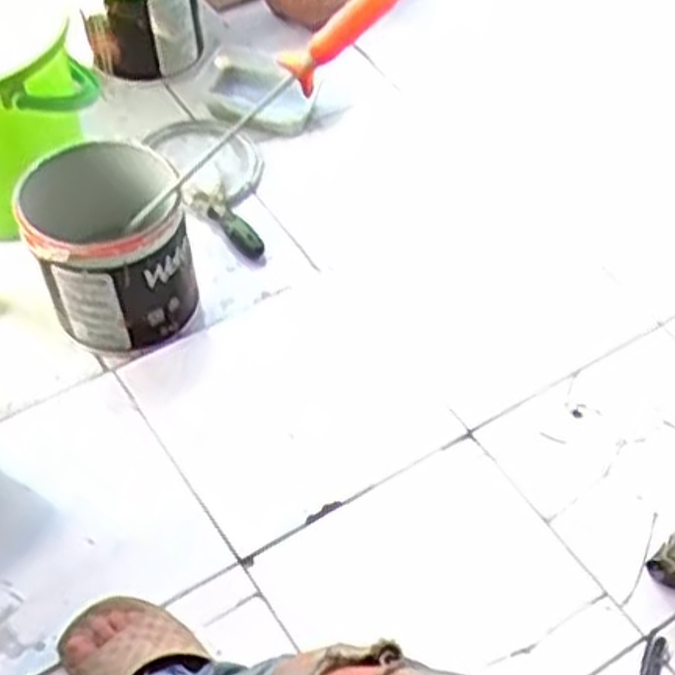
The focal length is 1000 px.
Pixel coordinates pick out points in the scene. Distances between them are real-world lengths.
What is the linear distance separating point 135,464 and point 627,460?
56.0cm

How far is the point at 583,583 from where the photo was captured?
1007mm

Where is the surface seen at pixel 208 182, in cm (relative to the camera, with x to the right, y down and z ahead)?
(-18.2, -22.0, 149.3)

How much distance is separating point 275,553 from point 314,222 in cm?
55.0

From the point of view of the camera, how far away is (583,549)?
1.031 metres

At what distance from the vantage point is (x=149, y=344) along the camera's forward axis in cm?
126.3

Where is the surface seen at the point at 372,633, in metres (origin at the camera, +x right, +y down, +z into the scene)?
(0.034, 0.296, 0.982)

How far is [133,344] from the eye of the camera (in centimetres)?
125.6

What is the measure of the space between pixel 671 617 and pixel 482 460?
10.32 inches

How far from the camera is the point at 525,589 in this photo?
995 mm

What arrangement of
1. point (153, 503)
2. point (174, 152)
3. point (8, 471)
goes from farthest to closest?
point (174, 152) > point (8, 471) > point (153, 503)

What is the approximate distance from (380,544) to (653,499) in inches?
11.97

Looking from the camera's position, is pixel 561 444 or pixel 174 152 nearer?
pixel 561 444

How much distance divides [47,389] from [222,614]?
0.435 metres

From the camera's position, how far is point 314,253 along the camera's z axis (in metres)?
1.412

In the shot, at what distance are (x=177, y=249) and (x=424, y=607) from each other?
533mm

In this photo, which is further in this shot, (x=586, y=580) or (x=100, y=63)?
(x=100, y=63)

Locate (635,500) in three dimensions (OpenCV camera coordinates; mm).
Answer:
(324, 177, 1060)

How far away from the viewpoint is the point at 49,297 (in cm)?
131.0

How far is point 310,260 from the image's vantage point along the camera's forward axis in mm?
1396

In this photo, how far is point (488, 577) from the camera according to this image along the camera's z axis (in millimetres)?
1013

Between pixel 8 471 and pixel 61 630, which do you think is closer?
pixel 61 630

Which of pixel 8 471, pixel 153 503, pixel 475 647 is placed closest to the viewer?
pixel 475 647
